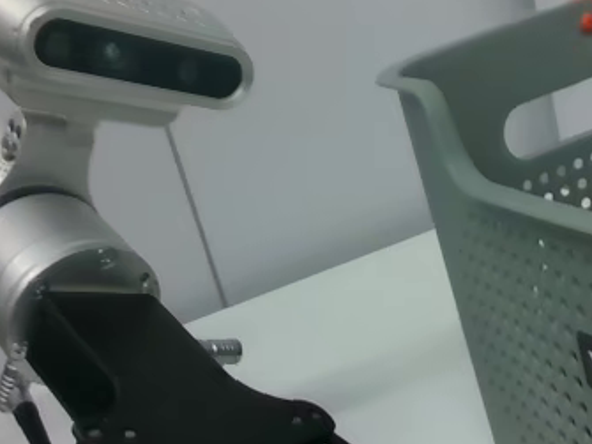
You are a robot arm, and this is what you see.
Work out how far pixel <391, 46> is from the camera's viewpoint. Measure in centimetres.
Estimated at 84.8 cm.
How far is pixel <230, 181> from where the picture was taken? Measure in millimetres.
831 mm or so.
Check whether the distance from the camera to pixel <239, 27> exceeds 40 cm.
Yes
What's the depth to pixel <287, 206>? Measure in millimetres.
Roughly 849 mm.
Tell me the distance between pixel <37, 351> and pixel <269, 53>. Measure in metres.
0.467 m or so.
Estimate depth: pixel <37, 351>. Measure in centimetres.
Close to 39.3 cm.
